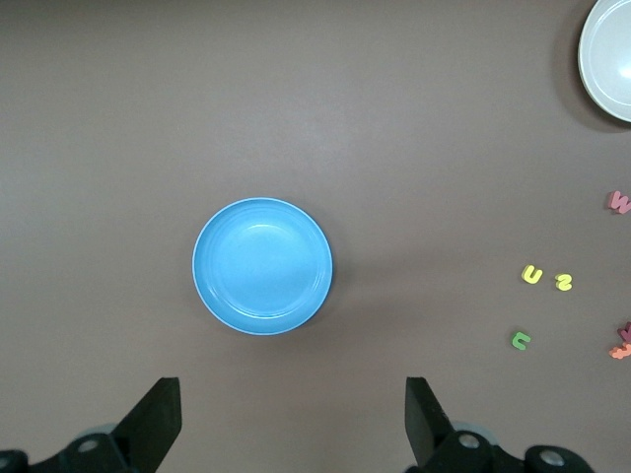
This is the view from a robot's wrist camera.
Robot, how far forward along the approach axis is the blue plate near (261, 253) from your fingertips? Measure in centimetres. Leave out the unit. 39.3
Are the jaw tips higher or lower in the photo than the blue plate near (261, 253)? lower
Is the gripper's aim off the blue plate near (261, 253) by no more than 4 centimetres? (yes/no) no
